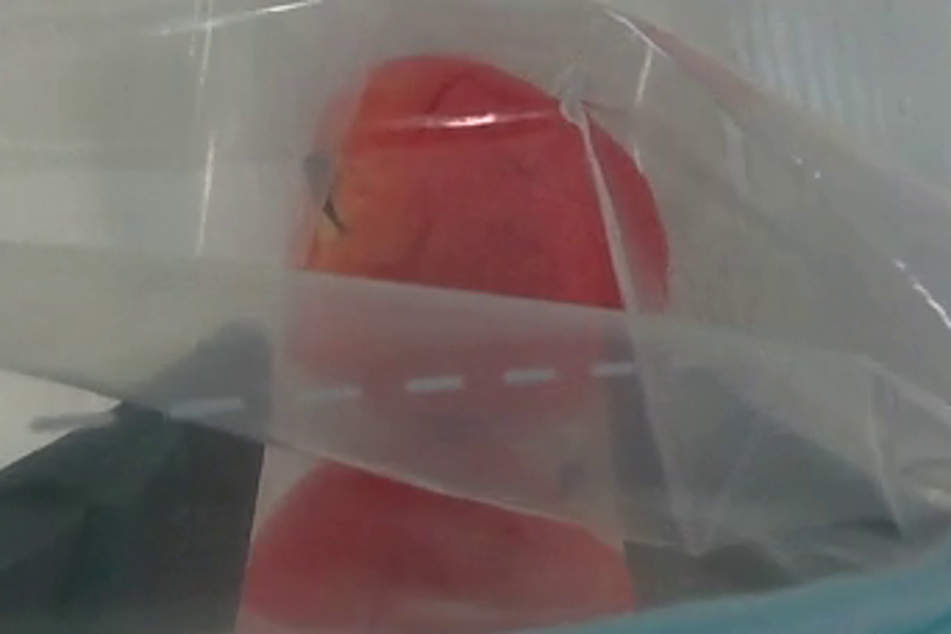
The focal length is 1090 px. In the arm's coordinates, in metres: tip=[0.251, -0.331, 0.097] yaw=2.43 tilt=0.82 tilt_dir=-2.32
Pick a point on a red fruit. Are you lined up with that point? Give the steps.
Red fruit: pixel (482, 201)
Where the gripper would land if lowered vertically: (426, 310)
Error right in the picture ~ 0.009 m
Error up in the picture ~ 0.018 m
Picture right, in the arm's axes = (cos(yaw), sin(yaw)) = (cos(2.43), sin(2.43)) = (-0.757, 0.653)
Picture up, in the arm's axes = (-sin(yaw), cos(yaw)) = (-0.653, -0.757)
Move = error right * picture right + error up * picture up = 0.009 * (-0.757, 0.653) + 0.018 * (-0.653, -0.757) = (-0.019, -0.008) m
Target = tip + move = (0.251, -0.331) + (-0.019, -0.008) = (0.232, -0.339) m
Length of the move = sqrt((-0.019)**2 + (-0.008)**2) = 0.021 m
Lined up (within 0.02 m)? 0.021 >= 0.02, so no
